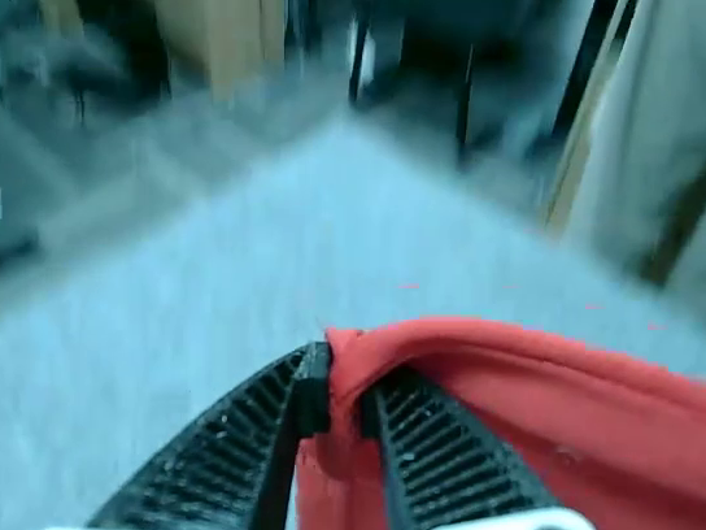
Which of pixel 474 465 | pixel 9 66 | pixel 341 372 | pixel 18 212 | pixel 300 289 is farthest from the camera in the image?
pixel 9 66

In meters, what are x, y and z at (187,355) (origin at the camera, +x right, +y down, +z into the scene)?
(-0.142, 0.078, 0.512)

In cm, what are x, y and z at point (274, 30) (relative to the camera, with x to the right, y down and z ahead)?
(-29.0, -86.8, 219.3)

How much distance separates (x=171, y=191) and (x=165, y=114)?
1.467ft

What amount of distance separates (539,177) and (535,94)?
0.505 metres

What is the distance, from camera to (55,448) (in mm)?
449

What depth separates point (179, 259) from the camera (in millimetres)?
603

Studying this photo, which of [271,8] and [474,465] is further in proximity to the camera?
[271,8]

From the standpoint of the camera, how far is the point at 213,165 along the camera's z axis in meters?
1.884

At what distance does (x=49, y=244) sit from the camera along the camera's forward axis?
5.296ft

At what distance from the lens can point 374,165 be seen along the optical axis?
2.384 ft

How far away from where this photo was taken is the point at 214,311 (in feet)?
1.805

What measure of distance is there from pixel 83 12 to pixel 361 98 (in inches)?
42.39

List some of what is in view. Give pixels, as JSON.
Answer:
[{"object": "shirt", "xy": [584, 412]}]

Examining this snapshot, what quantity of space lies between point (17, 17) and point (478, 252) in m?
2.116

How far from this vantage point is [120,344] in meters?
0.523

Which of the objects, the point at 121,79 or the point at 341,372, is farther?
the point at 121,79

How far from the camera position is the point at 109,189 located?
5.882 ft
